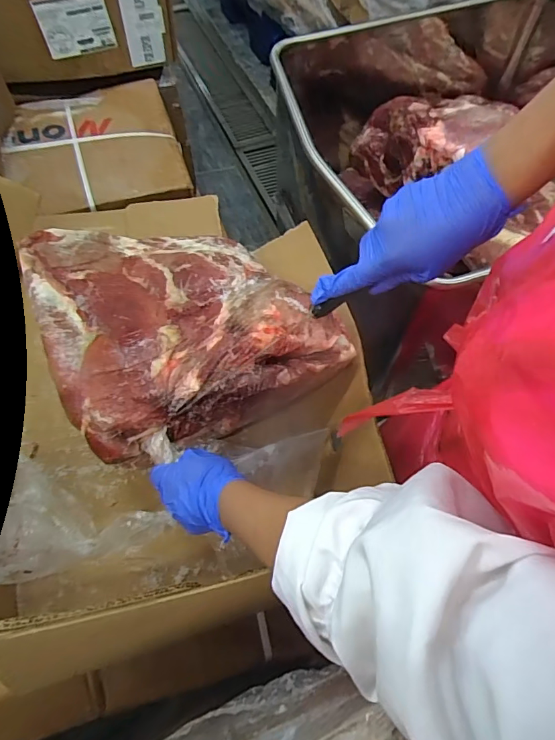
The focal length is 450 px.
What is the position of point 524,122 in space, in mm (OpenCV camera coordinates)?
(166, -167, 302)

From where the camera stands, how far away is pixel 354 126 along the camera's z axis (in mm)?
1207

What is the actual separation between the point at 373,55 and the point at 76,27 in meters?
0.672

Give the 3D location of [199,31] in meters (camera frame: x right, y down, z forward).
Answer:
(-0.373, -1.618, 2.145)

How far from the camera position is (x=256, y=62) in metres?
2.041

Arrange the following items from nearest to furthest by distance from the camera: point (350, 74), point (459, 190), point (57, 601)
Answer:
point (459, 190) < point (57, 601) < point (350, 74)

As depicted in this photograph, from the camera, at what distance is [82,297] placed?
23.12 inches

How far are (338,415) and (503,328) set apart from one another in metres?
0.390

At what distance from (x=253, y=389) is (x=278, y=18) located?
154.3 cm

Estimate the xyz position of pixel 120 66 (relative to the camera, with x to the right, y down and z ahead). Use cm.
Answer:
(-35.1, -67.9, 100.3)

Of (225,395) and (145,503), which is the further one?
(145,503)

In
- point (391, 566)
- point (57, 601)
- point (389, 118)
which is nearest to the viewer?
point (391, 566)

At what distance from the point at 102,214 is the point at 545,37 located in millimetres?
1154

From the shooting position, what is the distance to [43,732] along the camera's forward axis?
489mm

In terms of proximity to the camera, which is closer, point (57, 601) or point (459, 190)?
point (459, 190)

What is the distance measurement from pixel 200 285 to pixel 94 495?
299 millimetres

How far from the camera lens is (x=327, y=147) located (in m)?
1.226

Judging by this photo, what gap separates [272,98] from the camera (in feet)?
6.254

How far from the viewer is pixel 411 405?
12.94 inches

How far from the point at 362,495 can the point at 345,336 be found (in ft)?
0.989

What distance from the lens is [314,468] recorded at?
1.863 feet

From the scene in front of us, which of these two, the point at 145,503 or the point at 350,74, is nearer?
the point at 145,503

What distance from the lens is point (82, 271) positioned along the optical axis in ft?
2.029
